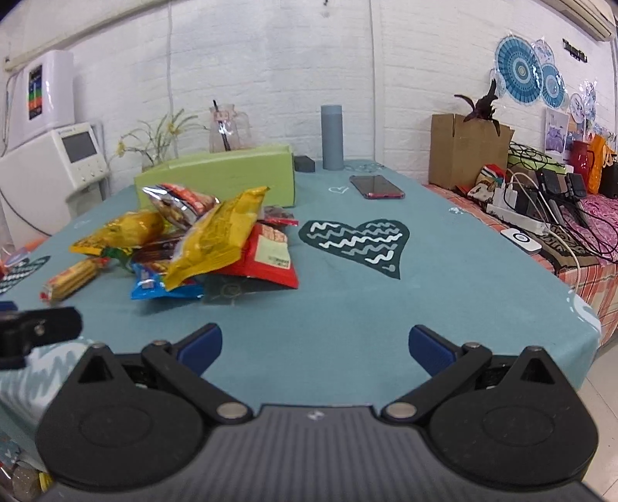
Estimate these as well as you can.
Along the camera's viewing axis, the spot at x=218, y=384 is 16.8 cm out.
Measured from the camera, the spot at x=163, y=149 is 72.2 cm away.
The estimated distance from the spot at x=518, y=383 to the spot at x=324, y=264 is 25.5 cm.
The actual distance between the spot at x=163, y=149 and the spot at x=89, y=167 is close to 28.8 cm.
